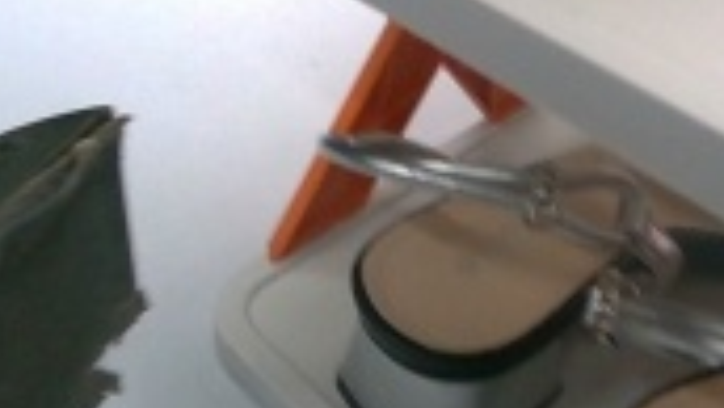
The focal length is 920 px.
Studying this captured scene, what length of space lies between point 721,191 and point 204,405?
20.3cm

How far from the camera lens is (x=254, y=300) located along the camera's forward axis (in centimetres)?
30.2

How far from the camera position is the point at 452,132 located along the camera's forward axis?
1.227 feet

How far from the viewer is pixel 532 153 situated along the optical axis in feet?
1.15

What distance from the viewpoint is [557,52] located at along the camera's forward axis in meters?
0.13

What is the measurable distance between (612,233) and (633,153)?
0.319 ft

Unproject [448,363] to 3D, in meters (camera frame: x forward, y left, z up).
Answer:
(0.227, -0.022, -0.038)

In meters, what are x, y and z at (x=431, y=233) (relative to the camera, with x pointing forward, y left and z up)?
(0.255, -0.020, -0.008)

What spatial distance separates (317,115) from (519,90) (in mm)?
251

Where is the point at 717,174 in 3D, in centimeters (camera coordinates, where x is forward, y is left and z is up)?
(11.4, -4.6, 0.4)

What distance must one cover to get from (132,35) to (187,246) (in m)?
0.13

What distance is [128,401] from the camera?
0.944 feet

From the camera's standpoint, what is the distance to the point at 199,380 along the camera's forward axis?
29.2 cm

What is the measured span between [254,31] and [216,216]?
11.7 centimetres

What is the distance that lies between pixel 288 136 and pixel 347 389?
0.13 metres

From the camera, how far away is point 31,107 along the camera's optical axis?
1.252 feet

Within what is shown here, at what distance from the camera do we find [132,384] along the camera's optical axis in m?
0.29

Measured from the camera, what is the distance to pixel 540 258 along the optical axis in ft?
0.82
